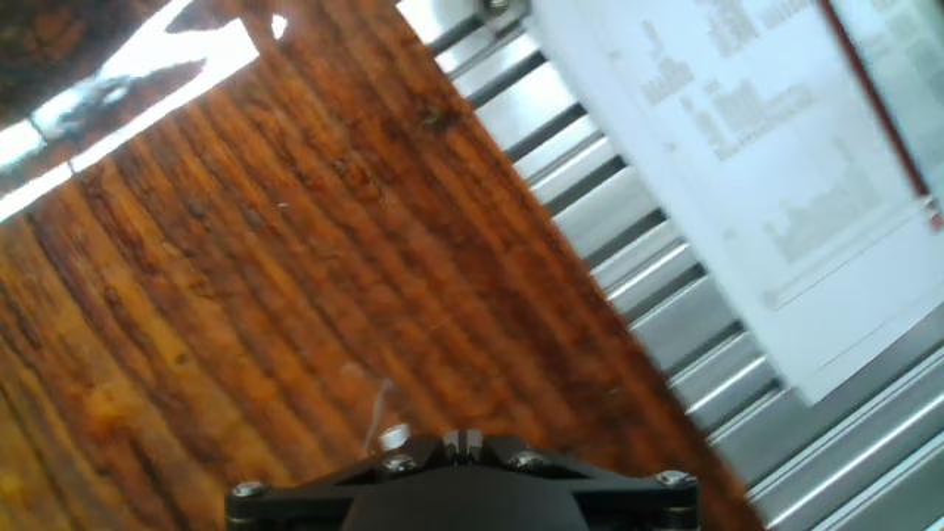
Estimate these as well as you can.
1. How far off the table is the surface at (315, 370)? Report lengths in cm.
It's 0.0cm up.
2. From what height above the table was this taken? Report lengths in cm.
It's 38.0cm up.
